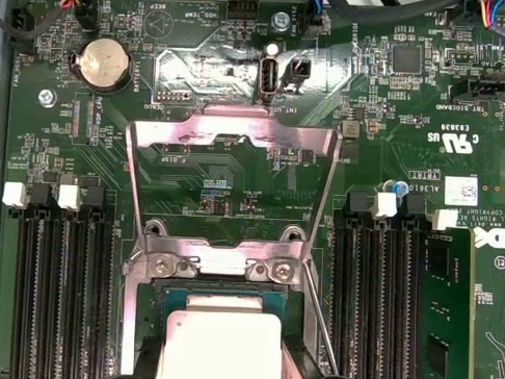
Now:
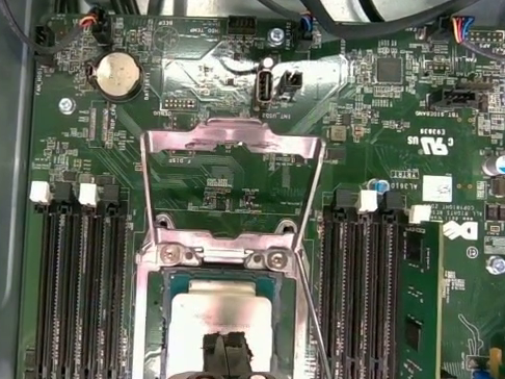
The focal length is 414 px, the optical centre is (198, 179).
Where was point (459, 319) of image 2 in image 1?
[487, 337]
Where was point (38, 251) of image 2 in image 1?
[15, 261]
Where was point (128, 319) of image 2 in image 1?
[115, 337]
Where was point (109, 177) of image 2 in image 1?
[94, 178]
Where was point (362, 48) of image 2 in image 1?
[376, 35]
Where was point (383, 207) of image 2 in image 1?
[404, 212]
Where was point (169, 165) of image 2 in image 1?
[162, 164]
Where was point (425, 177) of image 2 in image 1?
[447, 178]
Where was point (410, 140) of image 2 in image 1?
[431, 136]
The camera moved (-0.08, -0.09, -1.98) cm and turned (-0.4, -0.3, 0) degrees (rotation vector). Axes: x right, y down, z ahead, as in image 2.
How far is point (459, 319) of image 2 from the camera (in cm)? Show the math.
Same point in image 1: (487, 337)
Lens distortion: small
Without the rotation = (487, 337) rotated by (0.4, 0.3, 0) degrees = (489, 334)
Disparity in x = 489 - 459 = 30 px
Pixels from centre = 489 - 198 = 291 px
Depth = (focal length * move right - pixels from centre * move ahead) / disparity = (414 * (-0.08) - 291 * (-1.98)) / 30 = (-33.12 - (-576.18)) / 30 = 543.06 / 30 = 18.1 cm
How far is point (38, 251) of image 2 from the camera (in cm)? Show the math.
Same point in image 1: (15, 261)
Lens distortion: small
Without the rotation = (15, 261) rotated by (0.4, 0.3, 0) degrees = (18, 258)
Disparity in x = 18 - 38 = -20 px
Pixels from centre = 18 - 198 = -180 px
Depth = (focal length * move right - pixels from centre * move ahead) / disparity = (414 * (-0.08) - (-180) * (-1.98)) / (-20) = (-33.12 - 356.4) / (-20) = -389.52 / (-20) = 19.5 cm
